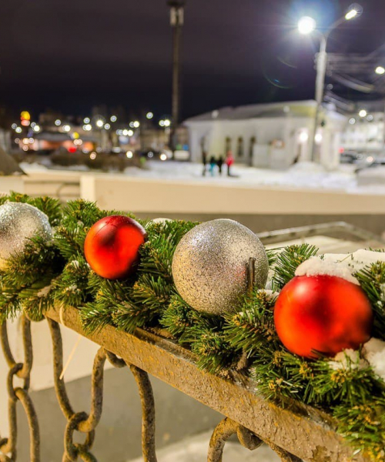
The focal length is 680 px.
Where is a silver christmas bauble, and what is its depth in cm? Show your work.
Pixel: (217, 265)
Endpoints: (185, 300), (250, 229)
Span in the image = sqrt((250 - 185)**2 + (300 - 229)**2) = 96 px
Actual span ~ 9.1 cm
Distance from the camera = focal length * actual span / span in the image = 680 * 9.1 / 96 = 64.5 cm
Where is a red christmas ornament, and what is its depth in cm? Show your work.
Pixel: (322, 316)
Endpoints: (274, 314), (372, 316)
Span in the image = sqrt((372 - 274)**2 + (316 - 314)**2) = 98 px
Actual span ~ 8.8 cm
Distance from the camera = focal length * actual span / span in the image = 680 * 8.8 / 98 = 61.1 cm
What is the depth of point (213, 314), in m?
0.643
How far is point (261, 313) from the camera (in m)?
0.625
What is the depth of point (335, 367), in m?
0.604
